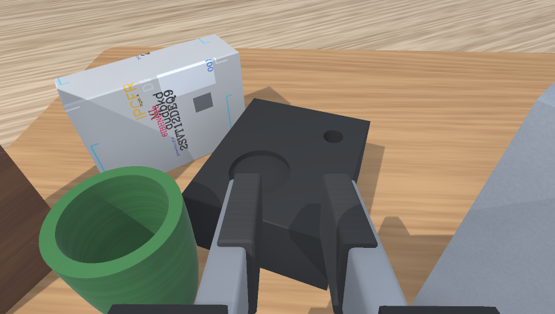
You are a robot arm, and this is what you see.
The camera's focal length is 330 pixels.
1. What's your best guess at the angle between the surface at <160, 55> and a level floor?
0°
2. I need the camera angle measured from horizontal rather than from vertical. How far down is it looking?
44°
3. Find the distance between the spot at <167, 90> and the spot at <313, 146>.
86 millimeters
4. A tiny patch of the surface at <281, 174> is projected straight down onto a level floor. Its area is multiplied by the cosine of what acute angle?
0°
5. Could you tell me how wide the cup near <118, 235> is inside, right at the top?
37 millimeters
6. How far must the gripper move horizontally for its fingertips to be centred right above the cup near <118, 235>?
62 millimeters
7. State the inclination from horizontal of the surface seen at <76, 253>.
89°
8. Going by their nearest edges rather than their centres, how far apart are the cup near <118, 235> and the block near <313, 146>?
6 millimeters
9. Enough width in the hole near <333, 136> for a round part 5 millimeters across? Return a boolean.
true
